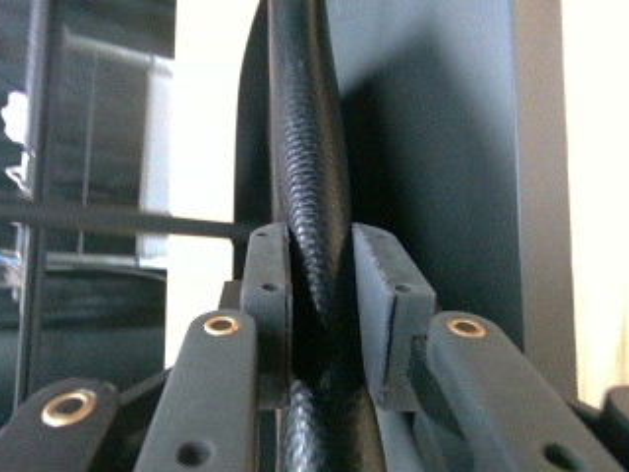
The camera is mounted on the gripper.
* **range to the pale wooden table @ (628, 197):** 0.12 metres
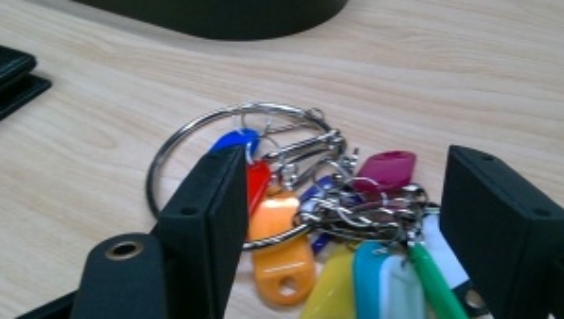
* **range to point (378, 76):** 0.23 metres
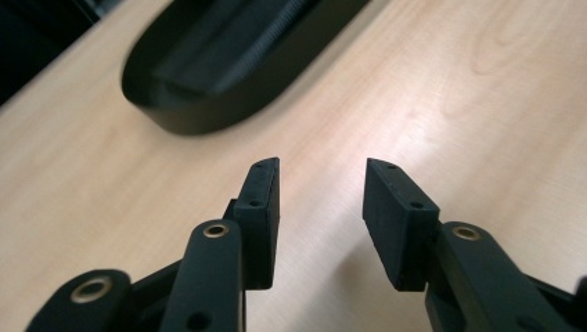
* **range to point (118, 157):** 0.23 metres
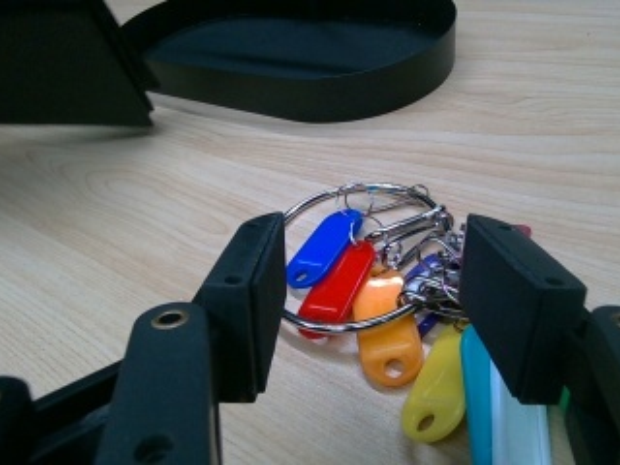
* **range to point (591, 111):** 0.22 metres
